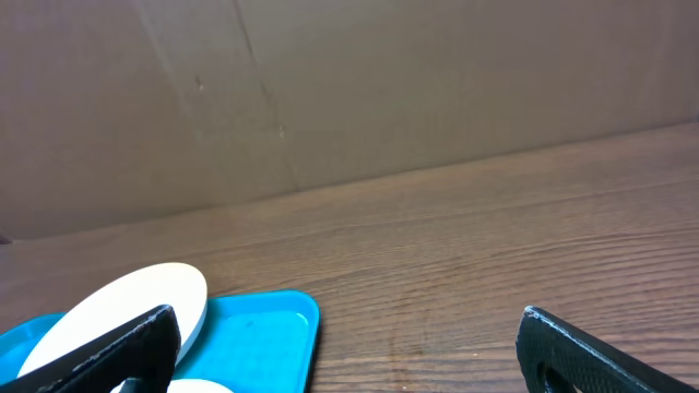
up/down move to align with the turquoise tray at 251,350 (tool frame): Down: 200 mm.
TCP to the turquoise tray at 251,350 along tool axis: 169 mm.
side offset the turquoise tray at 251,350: Left: 90 mm.
